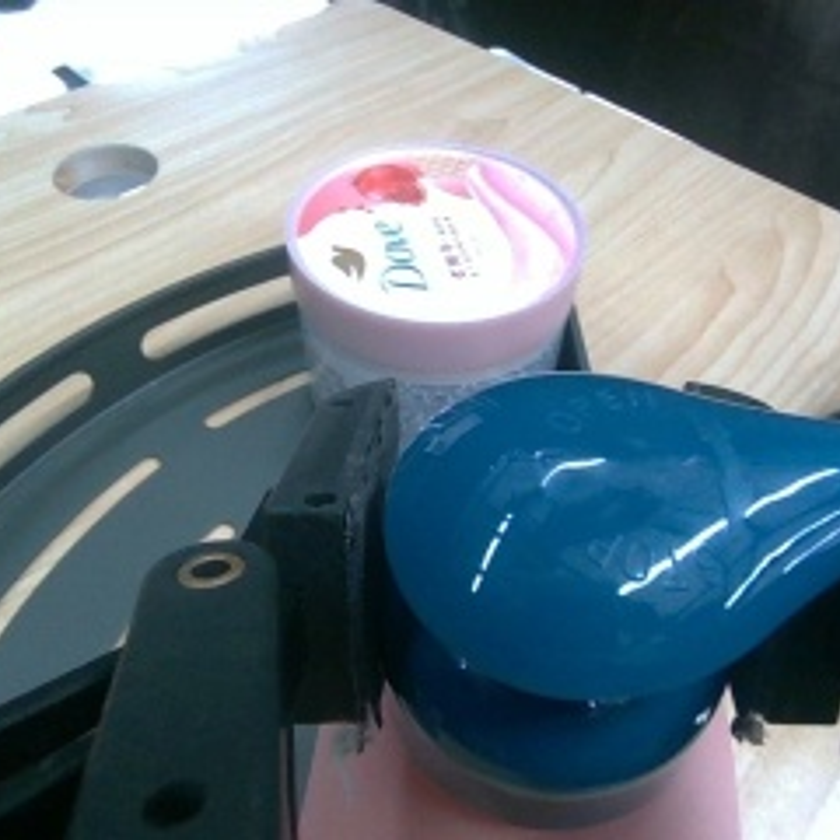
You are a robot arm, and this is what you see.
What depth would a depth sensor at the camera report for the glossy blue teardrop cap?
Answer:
Approximately 7.5 cm.
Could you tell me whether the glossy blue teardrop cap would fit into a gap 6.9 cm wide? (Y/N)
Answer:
Y
